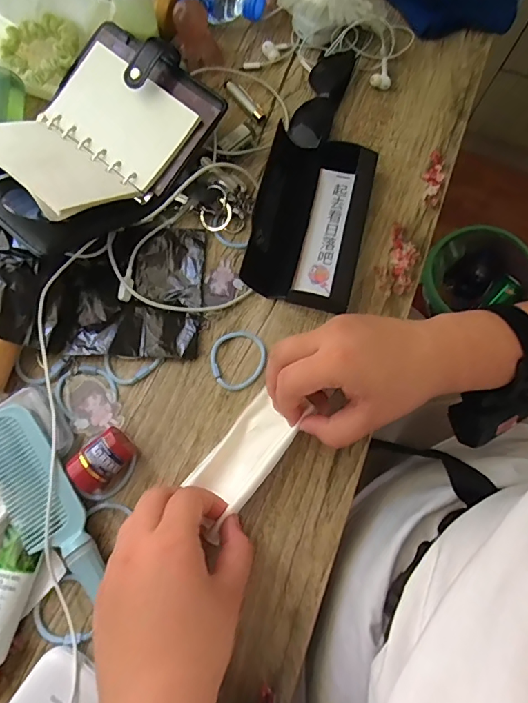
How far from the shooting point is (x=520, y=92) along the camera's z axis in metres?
1.02

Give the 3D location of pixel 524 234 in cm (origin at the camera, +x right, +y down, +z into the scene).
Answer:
(74.5, -33.6, 124.8)

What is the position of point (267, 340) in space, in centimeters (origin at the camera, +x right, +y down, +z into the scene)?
(0.3, -1.1, 39.3)

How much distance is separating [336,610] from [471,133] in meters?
1.29

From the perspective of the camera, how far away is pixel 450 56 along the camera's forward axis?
1.547 ft

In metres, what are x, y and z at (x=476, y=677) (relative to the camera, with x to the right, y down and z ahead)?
(0.087, 0.131, 0.197)

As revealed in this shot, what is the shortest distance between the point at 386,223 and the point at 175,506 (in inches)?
11.91

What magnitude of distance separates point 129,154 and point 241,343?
0.20 meters

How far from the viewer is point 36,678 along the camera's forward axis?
322 millimetres

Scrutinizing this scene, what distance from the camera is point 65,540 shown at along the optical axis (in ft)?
1.10

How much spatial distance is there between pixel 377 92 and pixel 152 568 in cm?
47.8

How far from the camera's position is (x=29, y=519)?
342 mm

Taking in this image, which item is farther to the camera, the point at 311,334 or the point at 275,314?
the point at 275,314

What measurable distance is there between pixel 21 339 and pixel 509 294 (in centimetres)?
95.2

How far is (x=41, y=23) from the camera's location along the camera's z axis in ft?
1.29

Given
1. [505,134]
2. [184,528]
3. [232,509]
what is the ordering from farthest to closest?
[505,134], [232,509], [184,528]

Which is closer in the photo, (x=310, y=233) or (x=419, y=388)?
(x=419, y=388)

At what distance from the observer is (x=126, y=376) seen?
1.260ft

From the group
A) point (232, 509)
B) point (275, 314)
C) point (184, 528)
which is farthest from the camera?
point (275, 314)

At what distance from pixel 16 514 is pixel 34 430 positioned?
58mm

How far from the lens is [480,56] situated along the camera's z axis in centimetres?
45.8

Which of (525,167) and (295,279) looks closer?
(295,279)

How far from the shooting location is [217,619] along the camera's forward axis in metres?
0.28
